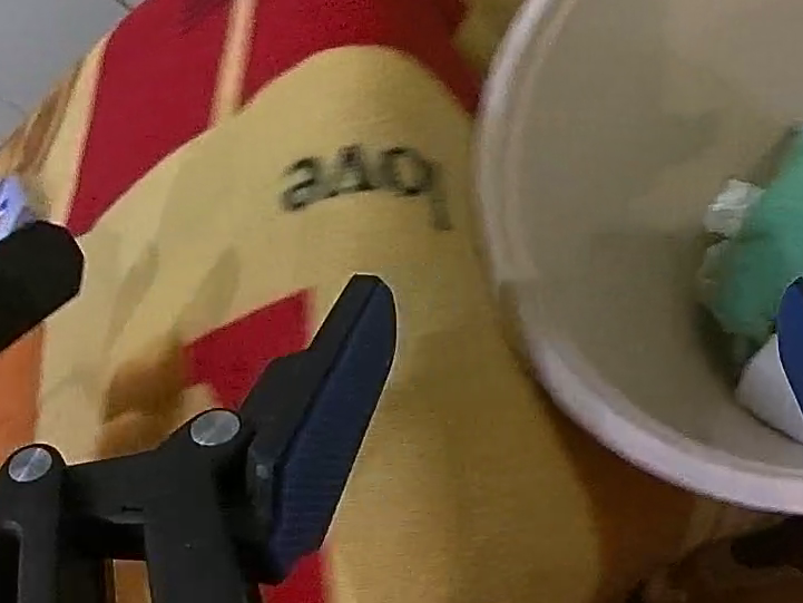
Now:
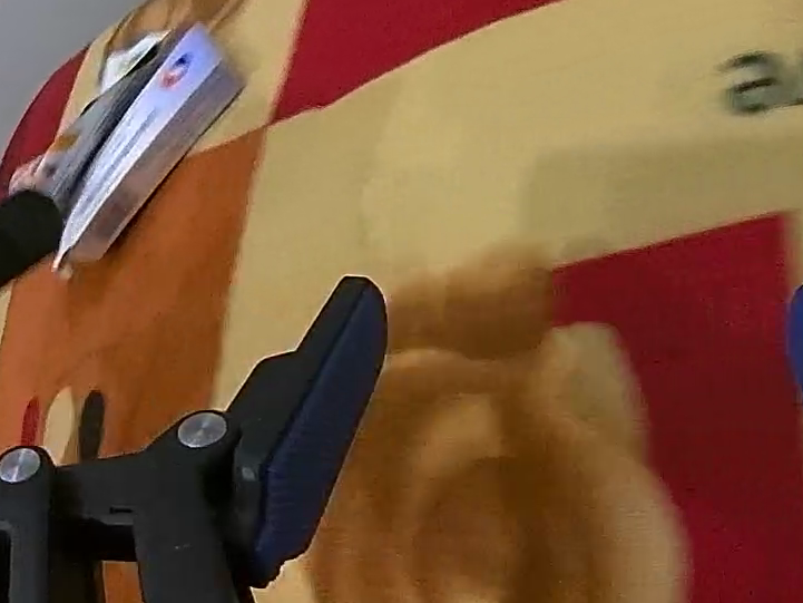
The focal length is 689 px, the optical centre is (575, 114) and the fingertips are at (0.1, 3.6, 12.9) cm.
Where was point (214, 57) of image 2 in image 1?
[22, 199]
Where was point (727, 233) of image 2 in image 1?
[274, 309]
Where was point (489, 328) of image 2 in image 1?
[150, 396]
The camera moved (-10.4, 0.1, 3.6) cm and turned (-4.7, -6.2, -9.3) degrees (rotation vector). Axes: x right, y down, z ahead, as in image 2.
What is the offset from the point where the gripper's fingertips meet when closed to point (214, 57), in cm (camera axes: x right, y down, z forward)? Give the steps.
In image 1: (22, 199)
Lens distortion: too large to triangulate
Estimated depth ≈ 26.1 cm
Right of the camera ≈ -15.2 cm
Down from the camera ≈ -2.4 cm
From the fingertips = (right, down, depth) - fingertips = (-15.2, -2.4, 26.1) - (0.1, 3.6, 12.9) = (-15.3, -6.0, 13.2) cm
Between the fingers? no
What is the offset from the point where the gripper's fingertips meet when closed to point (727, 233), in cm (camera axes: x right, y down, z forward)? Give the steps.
In image 1: (274, 309)
Lens distortion: too large to triangulate
Estimated depth ≈ 14.7 cm
Right of the camera = (x - centre x) * depth / focal length = (727 - 575) * 14.7 / 689 = 3.2 cm
Down from the camera = (y - centre y) * depth / focal length = (233 - 114) * 14.7 / 689 = 2.5 cm
From the fingertips = (right, down, depth) - fingertips = (3.2, 2.5, 14.7) - (0.1, 3.6, 12.9) = (3.1, -1.1, 1.8) cm
Between the fingers? no
